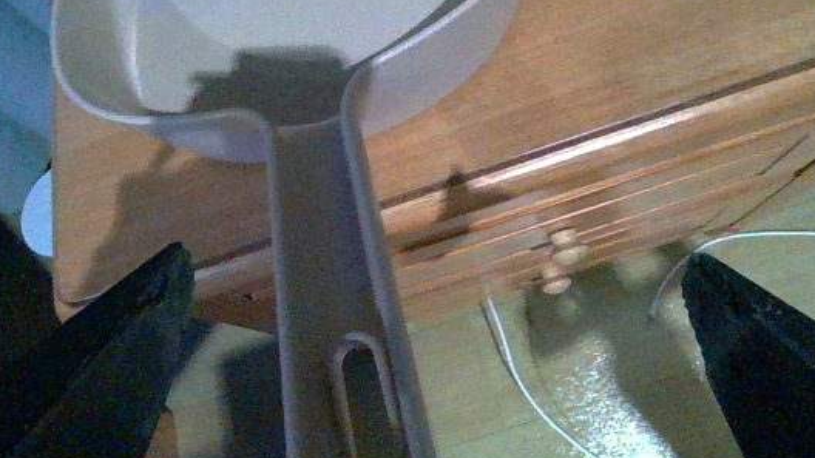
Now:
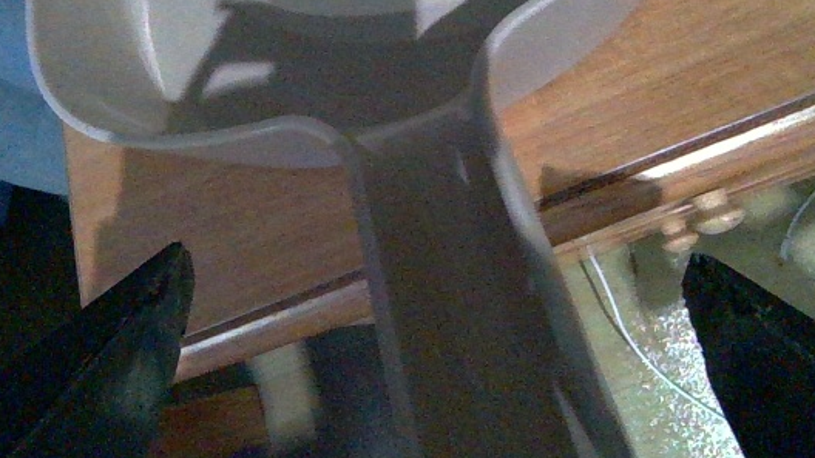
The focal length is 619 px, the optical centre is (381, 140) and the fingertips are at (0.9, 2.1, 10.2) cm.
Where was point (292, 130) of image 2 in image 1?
[235, 117]
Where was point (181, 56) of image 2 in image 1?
[156, 74]
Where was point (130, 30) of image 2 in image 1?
[121, 50]
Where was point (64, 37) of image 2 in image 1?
[75, 47]
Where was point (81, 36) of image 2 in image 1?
[87, 48]
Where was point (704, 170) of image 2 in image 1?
[516, 181]
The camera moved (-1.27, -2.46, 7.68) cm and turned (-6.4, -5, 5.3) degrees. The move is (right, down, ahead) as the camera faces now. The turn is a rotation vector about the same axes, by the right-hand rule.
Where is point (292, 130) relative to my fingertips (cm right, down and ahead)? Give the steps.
In image 1: (235, 117)
Lens distortion: small
Without the rotation = (235, 117) rotated by (6.4, 5, -5.3) degrees = (285, 59)
Disparity in y = 59 - 130 = -71 px
Pixels from centre = 59 - 140 = -81 px
Depth = (focal length * move down - pixels from centre * move ahead) / disparity = (619 * (-2.46) - (-81) * 7.68) / (-71) = (-1522.74 - (-622.08)) / (-71) = -900.66 / (-71) = 12.7 cm
Right of the camera = (x - centre x) * depth / focal length = (292 - 381) * 12.7 / 619 = -1.8 cm
Down from the camera = (y - centre y) * depth / focal length = (130 - 140) * 12.7 / 619 = -0.2 cm
Offset = (right, down, depth) - fingertips = (-1.8, -0.2, 12.7) - (0.9, 2.1, 10.2) = (-2.7, -2.3, 2.5) cm
Is that point where the fingertips would close? no
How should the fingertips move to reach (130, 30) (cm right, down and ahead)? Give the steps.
In image 1: (121, 50)
Lens distortion: small
Without the rotation = (121, 50) rotated by (6.4, 5, -5.3) degrees = (168, 4)
Disparity in x = 168 - 130 = 38 px
Pixels from centre = 168 - 381 = -213 px
Depth = (focal length * move right - pixels from centre * move ahead) / disparity = (619 * (-1.27) - (-213) * 7.68) / 38 = (-786.13 - (-1635.84)) / 38 = 849.71 / 38 = 22.4 cm
Right of the camera = (x - centre x) * depth / focal length = (130 - 381) * 22.4 / 619 = -9.1 cm
Down from the camera = (y - centre y) * depth / focal length = (30 - 140) * 22.4 / 619 = -4.0 cm
Offset = (right, down, depth) - fingertips = (-9.1, -4.0, 22.4) - (0.9, 2.1, 10.2) = (-10.0, -6.1, 12.2) cm
Is that point where the fingertips would close? no
